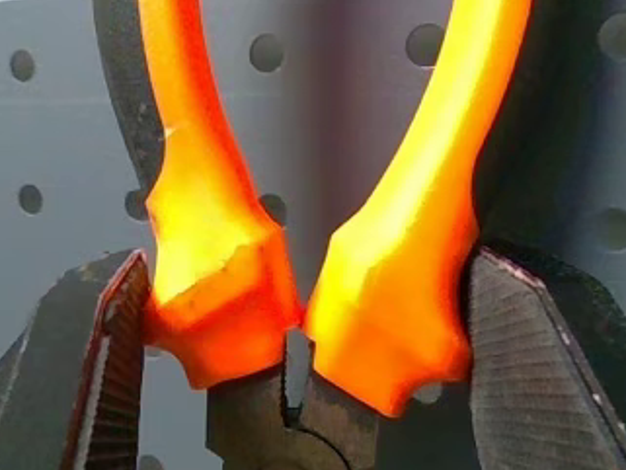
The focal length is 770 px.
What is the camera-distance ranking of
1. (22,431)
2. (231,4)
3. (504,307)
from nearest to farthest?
(22,431), (504,307), (231,4)

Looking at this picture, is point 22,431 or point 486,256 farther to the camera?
point 486,256

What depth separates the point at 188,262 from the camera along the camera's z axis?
88mm

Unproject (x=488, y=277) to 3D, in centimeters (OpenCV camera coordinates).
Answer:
(2.0, 0.5, 9.0)

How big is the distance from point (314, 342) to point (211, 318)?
0.013 meters

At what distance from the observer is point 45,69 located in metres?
0.136

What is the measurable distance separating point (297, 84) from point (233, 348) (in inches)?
1.88

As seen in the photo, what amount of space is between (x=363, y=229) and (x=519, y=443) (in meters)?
0.028

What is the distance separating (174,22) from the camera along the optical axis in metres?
0.087

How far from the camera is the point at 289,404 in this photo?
0.317 ft

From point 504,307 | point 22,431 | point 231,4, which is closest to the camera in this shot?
point 22,431

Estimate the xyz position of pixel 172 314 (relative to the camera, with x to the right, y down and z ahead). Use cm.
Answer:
(-1.7, 0.9, 8.9)

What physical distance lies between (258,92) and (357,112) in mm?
17

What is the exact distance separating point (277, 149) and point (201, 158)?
37mm

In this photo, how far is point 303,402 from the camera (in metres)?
0.094

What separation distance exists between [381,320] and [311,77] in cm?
4.7

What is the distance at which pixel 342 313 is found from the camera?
0.088m

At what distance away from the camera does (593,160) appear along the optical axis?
10.6 centimetres

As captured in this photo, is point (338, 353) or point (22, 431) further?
point (338, 353)

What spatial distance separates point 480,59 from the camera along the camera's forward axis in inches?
3.46

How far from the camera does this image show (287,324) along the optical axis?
0.303ft

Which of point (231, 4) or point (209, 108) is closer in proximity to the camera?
point (209, 108)

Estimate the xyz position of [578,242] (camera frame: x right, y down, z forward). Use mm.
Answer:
(35, 1, 109)
